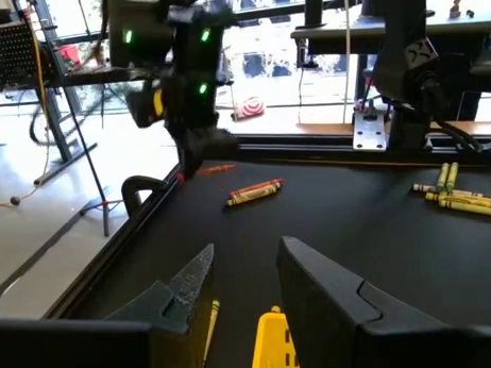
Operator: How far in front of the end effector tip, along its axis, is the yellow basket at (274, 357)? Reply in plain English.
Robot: Approx. 12.0 centimeters.
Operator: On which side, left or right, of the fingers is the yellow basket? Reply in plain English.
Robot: I'm going with right.
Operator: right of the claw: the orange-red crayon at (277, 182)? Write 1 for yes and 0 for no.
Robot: 1
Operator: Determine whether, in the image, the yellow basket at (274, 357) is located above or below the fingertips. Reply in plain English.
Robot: In the image, the yellow basket at (274, 357) is below the fingertips.
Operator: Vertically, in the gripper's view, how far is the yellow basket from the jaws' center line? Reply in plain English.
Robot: Roughly 16.4 centimeters down.
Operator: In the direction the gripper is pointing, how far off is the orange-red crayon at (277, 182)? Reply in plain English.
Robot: Approximately 41.3 centimeters.
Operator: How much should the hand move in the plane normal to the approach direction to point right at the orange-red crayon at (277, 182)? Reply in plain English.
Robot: You'd move 9.9 centimeters right and 10.9 centimeters down.
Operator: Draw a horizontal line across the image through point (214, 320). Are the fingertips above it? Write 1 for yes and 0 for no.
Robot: 1.
